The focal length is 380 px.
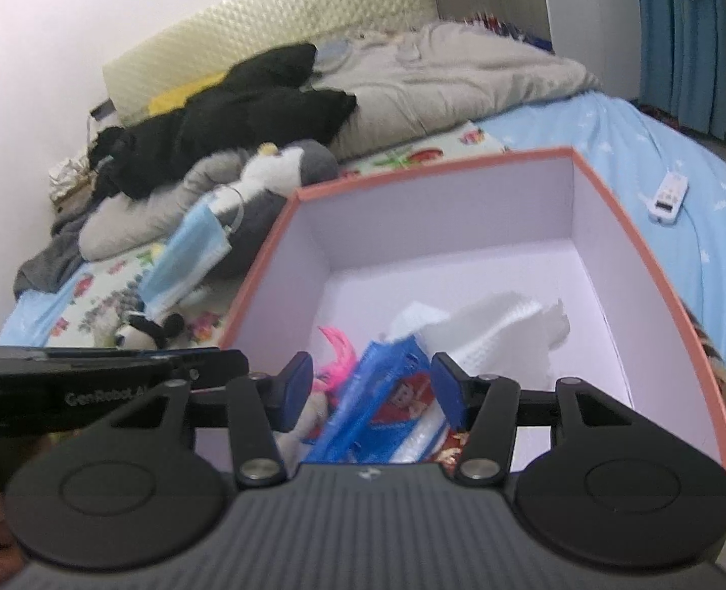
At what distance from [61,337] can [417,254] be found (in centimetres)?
66.3

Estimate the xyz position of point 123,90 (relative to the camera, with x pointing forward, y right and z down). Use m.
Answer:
(1.515, -1.322, -1.088)

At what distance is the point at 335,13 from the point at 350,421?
1.93 m

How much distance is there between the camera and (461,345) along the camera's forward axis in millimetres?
249

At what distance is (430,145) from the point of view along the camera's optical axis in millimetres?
655

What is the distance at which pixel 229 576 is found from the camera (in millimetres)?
38

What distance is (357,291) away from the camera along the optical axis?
433 millimetres

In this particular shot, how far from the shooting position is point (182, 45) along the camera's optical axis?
4.716ft

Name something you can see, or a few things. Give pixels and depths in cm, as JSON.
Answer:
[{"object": "pink-rimmed box", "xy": [633, 242], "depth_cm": 21.8}]

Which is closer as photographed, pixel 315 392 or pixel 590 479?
pixel 590 479

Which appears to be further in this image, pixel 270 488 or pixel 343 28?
pixel 343 28

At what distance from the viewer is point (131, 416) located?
0.253 feet

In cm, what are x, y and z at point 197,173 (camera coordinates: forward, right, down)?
(65.9, -32.7, -23.4)

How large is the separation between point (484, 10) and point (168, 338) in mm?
2166

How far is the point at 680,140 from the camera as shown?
0.48 metres

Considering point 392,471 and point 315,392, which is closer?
point 392,471

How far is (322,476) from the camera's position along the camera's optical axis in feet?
0.20

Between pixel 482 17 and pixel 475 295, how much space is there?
196.5 centimetres
